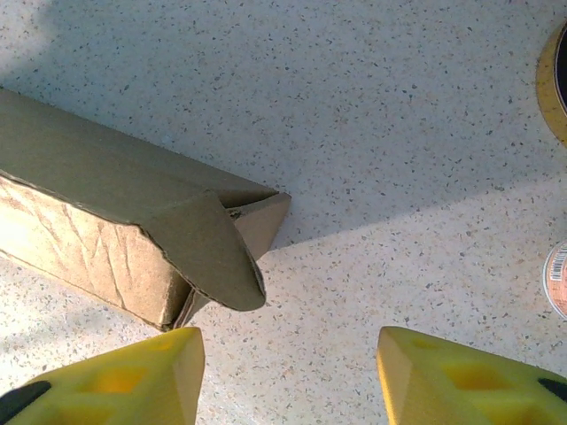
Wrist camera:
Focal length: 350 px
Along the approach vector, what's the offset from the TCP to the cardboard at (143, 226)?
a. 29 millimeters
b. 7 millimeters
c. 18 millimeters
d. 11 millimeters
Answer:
a
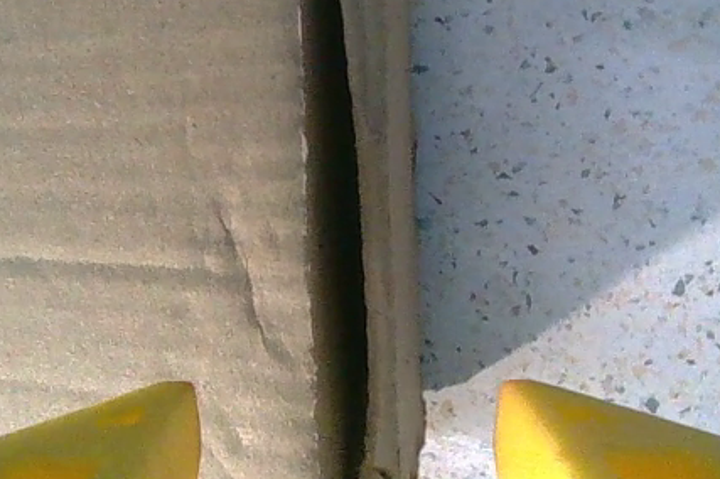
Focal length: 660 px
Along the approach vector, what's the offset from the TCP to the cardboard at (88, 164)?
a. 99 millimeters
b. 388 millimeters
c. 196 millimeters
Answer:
a
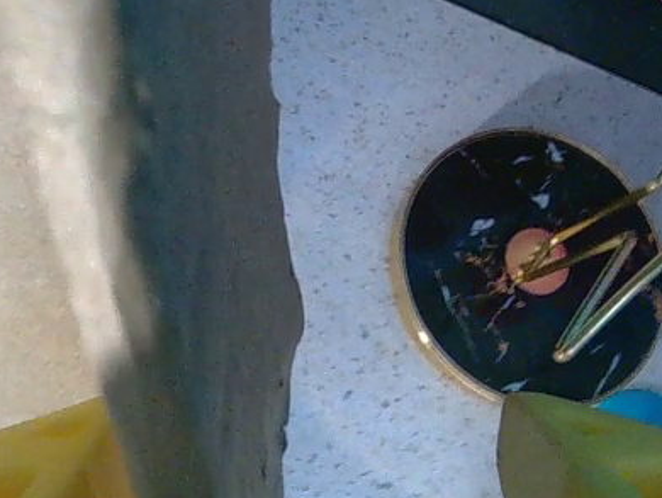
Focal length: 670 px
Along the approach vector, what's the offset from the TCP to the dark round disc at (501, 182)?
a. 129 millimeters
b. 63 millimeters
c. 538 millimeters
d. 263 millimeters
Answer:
d
